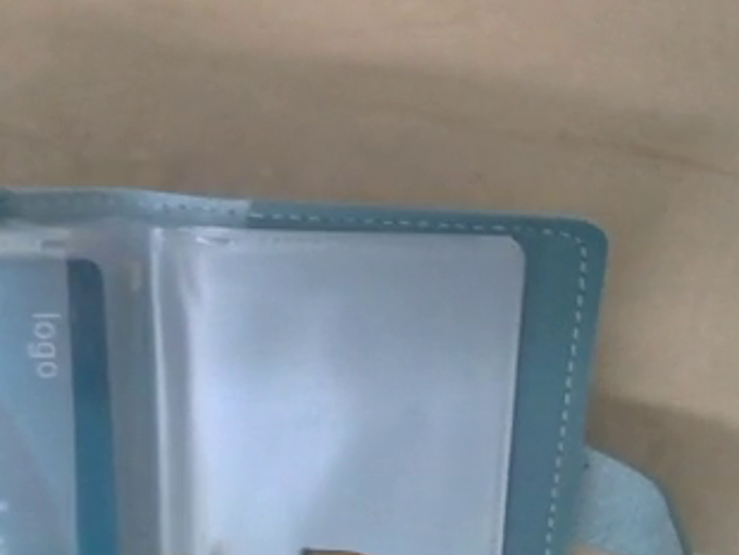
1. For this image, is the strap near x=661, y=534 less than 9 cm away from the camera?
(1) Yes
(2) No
(2)
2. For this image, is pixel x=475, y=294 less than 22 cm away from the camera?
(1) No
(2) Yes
(2)
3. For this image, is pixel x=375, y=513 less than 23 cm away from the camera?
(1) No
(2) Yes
(2)
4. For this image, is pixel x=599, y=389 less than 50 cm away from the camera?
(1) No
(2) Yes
(2)
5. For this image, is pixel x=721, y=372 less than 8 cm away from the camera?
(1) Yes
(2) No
(2)
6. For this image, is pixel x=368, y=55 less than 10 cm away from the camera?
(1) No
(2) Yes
(1)
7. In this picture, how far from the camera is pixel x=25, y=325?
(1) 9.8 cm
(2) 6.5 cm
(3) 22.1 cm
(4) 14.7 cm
(4)
